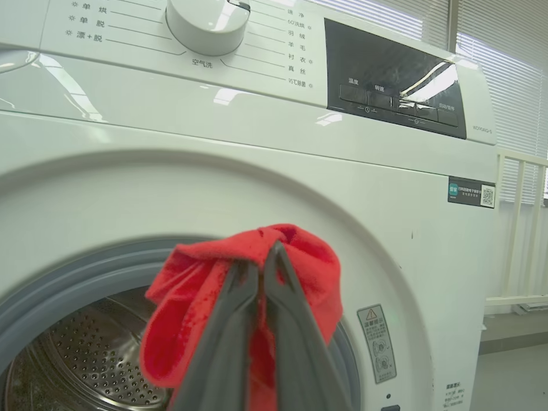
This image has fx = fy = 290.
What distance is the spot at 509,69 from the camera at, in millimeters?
It's about 1539 mm away.
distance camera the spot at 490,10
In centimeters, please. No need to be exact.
149 cm from the camera.
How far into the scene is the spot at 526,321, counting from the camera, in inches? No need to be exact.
The depth is 54 in.
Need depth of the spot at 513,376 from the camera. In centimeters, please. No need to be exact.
I'd estimate 106 cm.
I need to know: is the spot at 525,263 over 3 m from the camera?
no
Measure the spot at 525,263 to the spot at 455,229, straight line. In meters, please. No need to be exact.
It's about 1.67 m.
